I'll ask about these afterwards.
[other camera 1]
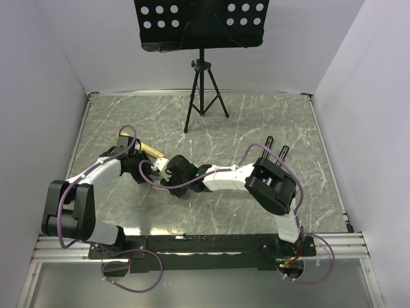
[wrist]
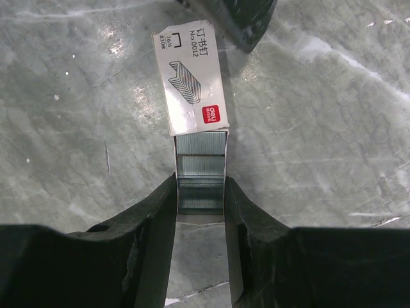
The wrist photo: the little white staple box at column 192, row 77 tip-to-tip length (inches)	4
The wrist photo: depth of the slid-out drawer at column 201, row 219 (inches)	6
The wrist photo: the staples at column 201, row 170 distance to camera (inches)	6
